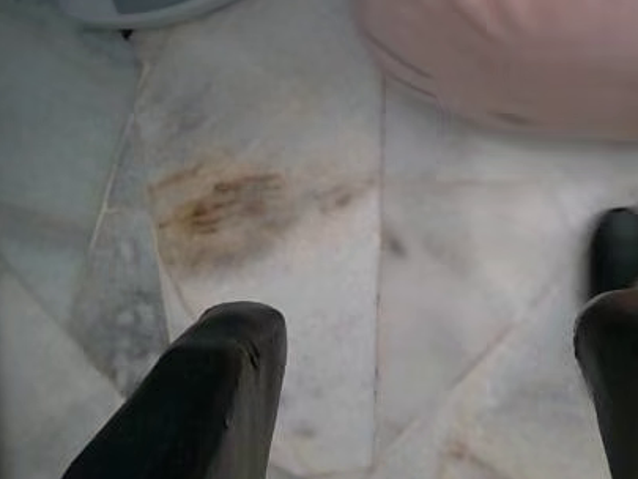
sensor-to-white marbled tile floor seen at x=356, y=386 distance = 671 mm
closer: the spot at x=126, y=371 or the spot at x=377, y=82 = The spot at x=377, y=82
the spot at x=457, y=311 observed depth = 635 mm
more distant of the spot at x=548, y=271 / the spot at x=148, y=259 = The spot at x=148, y=259
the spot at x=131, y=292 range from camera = 734 mm
